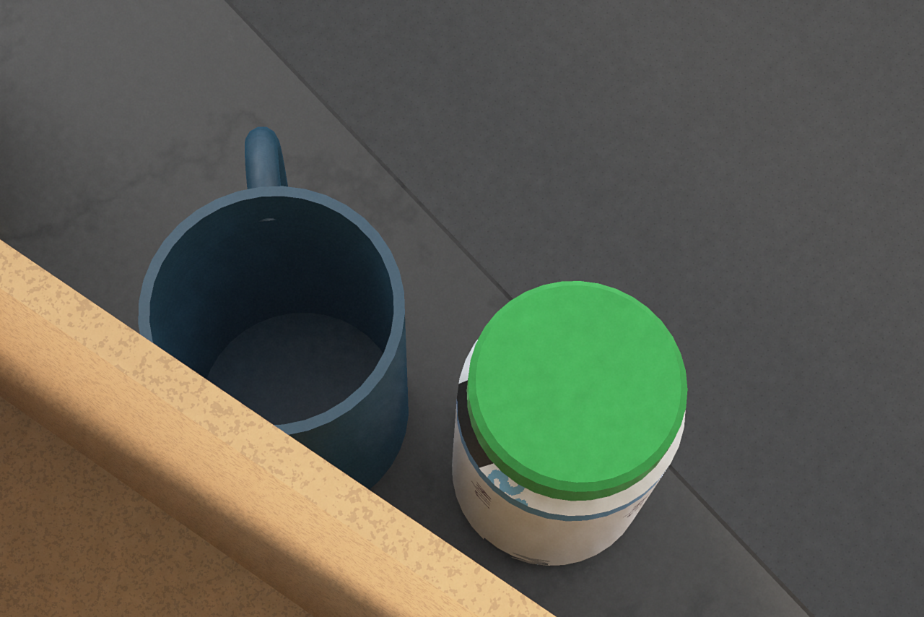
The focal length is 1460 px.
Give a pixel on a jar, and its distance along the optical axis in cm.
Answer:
(565,420), 38.2 cm

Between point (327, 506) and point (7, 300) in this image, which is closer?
point (327, 506)

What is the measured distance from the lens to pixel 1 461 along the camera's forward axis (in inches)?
18.77

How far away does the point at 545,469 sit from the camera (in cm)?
37.8

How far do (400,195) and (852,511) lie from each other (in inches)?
36.61

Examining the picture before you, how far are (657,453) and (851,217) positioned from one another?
3.649 ft

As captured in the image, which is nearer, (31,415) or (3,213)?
(31,415)

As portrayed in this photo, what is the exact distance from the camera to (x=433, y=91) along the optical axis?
1.47 metres

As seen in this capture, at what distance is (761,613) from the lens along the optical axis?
0.47m

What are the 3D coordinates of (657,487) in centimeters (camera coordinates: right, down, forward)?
(6.4, 5.9, 48.2)

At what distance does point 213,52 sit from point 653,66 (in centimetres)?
100.6

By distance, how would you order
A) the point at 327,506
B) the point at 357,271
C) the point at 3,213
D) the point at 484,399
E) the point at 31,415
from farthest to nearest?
the point at 3,213 > the point at 31,415 > the point at 357,271 > the point at 484,399 > the point at 327,506

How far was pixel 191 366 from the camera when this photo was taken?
0.46 m

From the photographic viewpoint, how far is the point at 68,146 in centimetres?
51.9

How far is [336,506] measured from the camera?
255 mm

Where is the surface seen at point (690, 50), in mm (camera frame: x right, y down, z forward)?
(234, -263, 1493)

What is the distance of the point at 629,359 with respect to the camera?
1.274ft

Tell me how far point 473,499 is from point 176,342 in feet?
0.33
